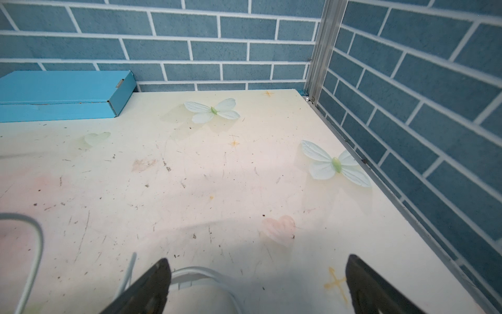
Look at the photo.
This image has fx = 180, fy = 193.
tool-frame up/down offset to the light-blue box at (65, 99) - Up by 4.6cm.
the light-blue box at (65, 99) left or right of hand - Left.
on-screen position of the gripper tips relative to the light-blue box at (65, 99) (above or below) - Below.
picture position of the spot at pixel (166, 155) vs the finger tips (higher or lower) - Higher.
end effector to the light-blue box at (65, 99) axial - 23.0cm.
